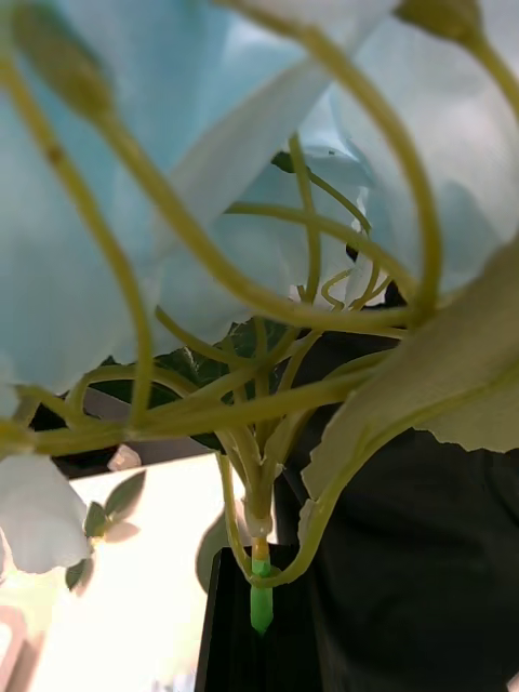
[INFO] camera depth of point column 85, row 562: 21.4 inches
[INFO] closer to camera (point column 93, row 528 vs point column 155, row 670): point column 155, row 670
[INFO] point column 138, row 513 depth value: 21.8 inches
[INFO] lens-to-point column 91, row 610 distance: 19.5 inches
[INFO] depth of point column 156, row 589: 18.6 inches
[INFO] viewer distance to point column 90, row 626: 19.1 inches
